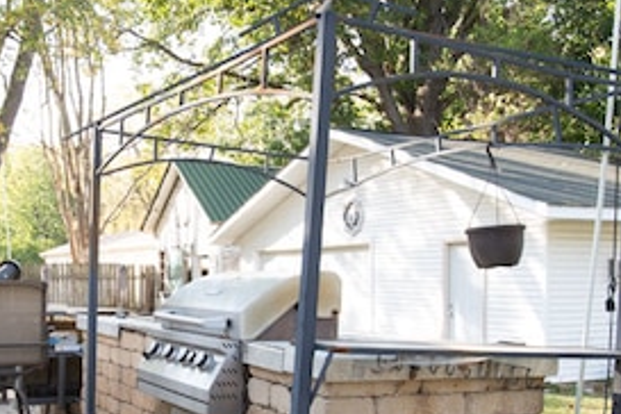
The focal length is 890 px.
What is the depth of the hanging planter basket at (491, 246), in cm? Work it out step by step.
Opposite edges: (466, 243), (525, 243)
Real size ≈ 24.7 cm
Apparent size = 525 - 466 = 59 px
Depth = focal length × real size / apparent size = 890 × 24.7 / 59 = 372.6 cm
